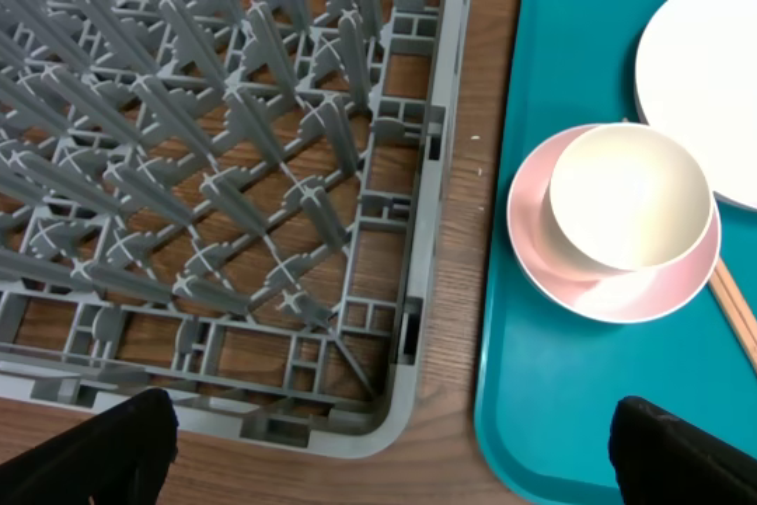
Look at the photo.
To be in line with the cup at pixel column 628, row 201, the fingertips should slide 0.117 m to the right.
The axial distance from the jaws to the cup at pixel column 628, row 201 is 0.145 m.
